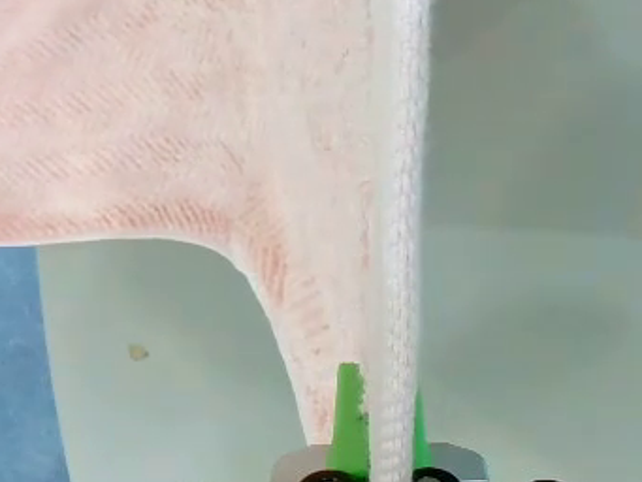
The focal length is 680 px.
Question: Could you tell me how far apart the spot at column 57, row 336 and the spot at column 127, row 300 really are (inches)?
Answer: 3.8 inches.

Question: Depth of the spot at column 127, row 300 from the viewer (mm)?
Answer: 569 millimetres.

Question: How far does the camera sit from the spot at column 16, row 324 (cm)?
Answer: 178.1 centimetres.

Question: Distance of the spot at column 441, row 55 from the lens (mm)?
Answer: 442 millimetres.

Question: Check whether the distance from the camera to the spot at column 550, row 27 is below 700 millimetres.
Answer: Yes.

